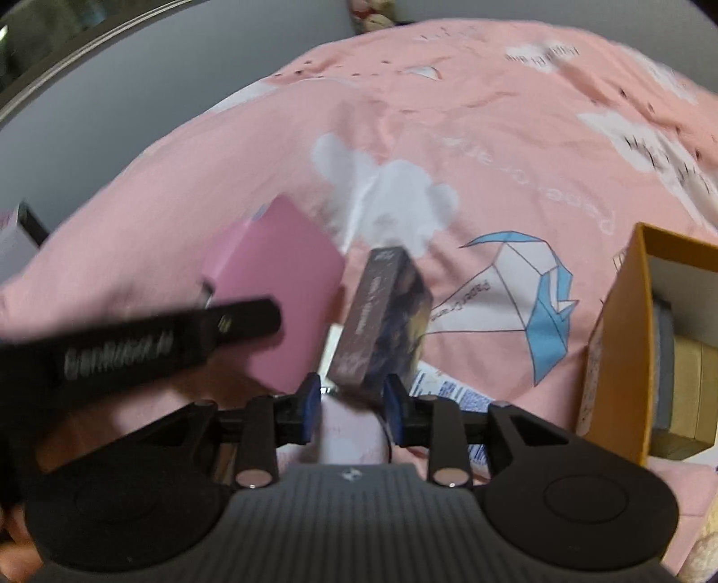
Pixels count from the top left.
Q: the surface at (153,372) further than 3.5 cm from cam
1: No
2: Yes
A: 2
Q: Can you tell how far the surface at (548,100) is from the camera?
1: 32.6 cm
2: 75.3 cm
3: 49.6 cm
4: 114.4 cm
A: 1
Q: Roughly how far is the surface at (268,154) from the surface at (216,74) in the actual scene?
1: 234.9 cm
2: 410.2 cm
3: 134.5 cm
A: 3
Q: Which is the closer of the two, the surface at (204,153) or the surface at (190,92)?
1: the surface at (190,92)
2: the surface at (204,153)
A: 2
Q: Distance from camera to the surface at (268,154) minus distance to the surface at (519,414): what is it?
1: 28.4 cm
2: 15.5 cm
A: 2
